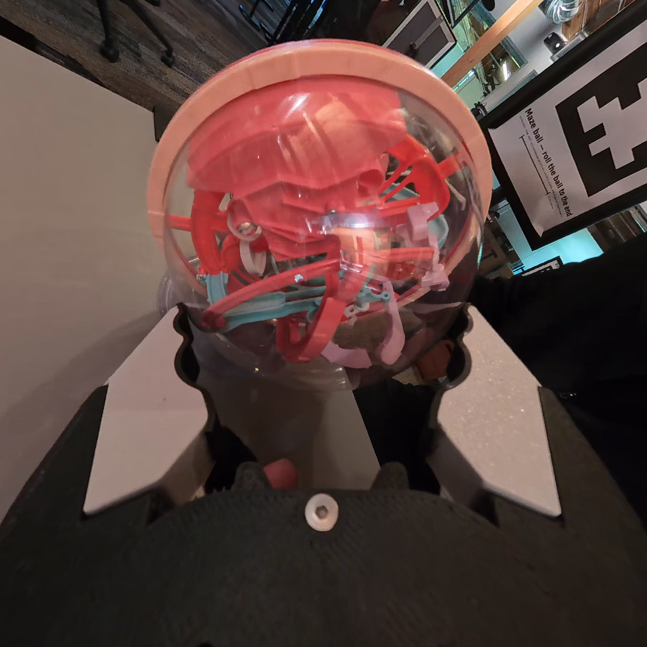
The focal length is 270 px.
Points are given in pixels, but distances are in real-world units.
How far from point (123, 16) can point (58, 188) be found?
6.925ft

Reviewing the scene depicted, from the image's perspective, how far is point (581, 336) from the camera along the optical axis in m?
0.326

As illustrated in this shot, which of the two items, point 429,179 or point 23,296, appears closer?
point 429,179

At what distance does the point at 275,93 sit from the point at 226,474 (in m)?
0.186

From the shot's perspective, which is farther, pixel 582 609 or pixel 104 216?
pixel 104 216

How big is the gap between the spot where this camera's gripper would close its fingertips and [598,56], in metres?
0.499

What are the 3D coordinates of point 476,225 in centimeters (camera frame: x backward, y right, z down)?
(-9.8, 5.6, -3.6)

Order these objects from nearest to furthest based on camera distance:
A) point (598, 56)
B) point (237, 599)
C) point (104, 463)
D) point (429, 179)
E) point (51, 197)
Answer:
point (237, 599) < point (104, 463) < point (429, 179) < point (51, 197) < point (598, 56)

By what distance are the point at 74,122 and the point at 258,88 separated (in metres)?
0.207

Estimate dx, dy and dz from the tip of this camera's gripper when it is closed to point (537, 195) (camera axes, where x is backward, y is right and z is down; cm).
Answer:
(-28.9, 34.7, -19.2)

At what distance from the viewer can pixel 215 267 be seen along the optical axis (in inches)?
3.85

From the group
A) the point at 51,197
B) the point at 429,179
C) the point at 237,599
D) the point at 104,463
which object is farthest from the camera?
the point at 51,197

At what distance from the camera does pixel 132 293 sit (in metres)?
0.170

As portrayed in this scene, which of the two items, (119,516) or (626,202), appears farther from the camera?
(626,202)

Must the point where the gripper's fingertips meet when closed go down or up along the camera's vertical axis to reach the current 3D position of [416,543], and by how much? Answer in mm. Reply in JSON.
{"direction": "down", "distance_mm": 52}

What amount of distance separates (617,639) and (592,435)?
0.349 m

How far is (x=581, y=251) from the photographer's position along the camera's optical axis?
4058 millimetres

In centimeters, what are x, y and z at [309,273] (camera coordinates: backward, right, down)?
(-8.9, -0.4, -1.6)

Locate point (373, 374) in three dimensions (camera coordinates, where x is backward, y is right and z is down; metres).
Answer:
(-0.120, 0.022, 0.023)

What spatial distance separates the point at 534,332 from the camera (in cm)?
36.9

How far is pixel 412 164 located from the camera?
0.087 m

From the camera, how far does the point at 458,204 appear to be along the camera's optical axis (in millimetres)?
95

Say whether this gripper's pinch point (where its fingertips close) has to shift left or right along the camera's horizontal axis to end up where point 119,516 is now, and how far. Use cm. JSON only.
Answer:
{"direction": "left", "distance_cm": 3.9}

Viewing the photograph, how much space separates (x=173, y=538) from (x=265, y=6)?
523.2cm

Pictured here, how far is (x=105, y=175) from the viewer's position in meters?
0.191

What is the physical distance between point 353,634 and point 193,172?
115 mm

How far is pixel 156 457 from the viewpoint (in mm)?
62
